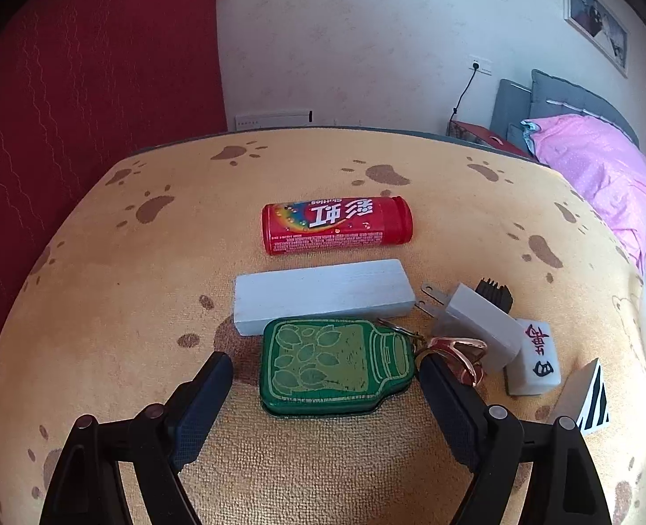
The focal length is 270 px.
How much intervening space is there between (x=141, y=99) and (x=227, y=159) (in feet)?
1.333

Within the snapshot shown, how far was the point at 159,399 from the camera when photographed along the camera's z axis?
104 mm

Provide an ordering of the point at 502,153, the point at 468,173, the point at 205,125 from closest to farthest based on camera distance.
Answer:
the point at 468,173
the point at 502,153
the point at 205,125

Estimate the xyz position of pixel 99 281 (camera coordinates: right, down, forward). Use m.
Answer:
(-0.168, 0.011, 0.155)

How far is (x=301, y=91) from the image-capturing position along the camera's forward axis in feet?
3.943

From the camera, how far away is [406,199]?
0.219 metres

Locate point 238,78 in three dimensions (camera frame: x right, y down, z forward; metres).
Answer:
(-0.421, -0.939, 1.103)

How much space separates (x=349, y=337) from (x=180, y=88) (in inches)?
34.41

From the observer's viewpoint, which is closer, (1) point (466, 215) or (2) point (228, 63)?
(1) point (466, 215)

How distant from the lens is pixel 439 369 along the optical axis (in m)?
0.092

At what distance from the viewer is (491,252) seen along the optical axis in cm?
17.9

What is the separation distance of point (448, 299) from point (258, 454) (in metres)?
0.109

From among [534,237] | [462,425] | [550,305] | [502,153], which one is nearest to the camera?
[462,425]

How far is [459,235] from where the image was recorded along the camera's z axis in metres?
0.191

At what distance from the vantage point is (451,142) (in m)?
0.341

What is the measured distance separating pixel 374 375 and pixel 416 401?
1.19 inches

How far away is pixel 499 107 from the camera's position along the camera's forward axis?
1189 millimetres

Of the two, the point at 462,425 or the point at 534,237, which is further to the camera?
the point at 534,237

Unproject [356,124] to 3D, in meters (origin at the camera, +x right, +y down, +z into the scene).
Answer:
(0.181, -0.752, 1.345)

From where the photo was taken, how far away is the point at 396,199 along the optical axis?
0.555 feet

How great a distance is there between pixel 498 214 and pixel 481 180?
2.59 inches

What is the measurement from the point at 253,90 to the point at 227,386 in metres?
1.450
